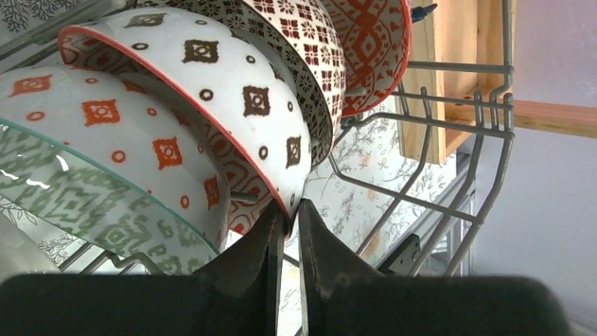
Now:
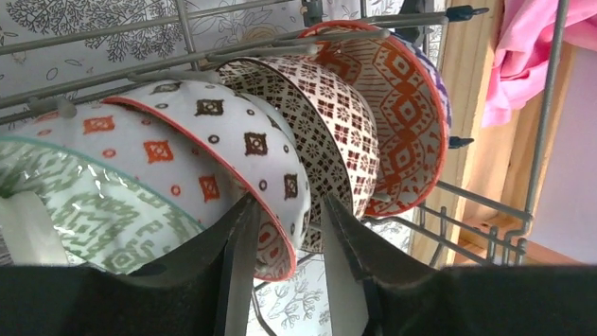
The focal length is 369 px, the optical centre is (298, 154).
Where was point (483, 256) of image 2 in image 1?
[473, 124]
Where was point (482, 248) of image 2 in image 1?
[469, 120]
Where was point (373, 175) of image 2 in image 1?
[340, 68]
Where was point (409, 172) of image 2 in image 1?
[378, 59]
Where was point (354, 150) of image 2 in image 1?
[311, 44]
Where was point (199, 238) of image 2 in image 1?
on the gripper
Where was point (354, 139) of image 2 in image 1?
[307, 32]
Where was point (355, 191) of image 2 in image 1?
[325, 89]
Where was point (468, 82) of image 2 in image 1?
out of view
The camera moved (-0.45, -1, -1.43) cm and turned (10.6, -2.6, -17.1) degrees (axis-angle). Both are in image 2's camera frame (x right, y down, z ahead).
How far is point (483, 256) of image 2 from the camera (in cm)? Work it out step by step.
In image 1: (473, 124)
Lens distortion: small
Without the rotation = (473, 124) rotated by (-10.6, 2.6, 17.1) degrees = (487, 249)
Disparity in y = 249 - 256 = -7 px, too small to triangulate
Estimated depth: about 47.4 cm
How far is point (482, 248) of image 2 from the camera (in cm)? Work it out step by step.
In image 1: (469, 120)
Lens distortion: small
Without the rotation = (469, 120) rotated by (-10.6, 2.6, 17.1) degrees = (484, 244)
Disparity in y = 244 - 248 = -4 px, too small to triangulate
Estimated depth: about 48.2 cm
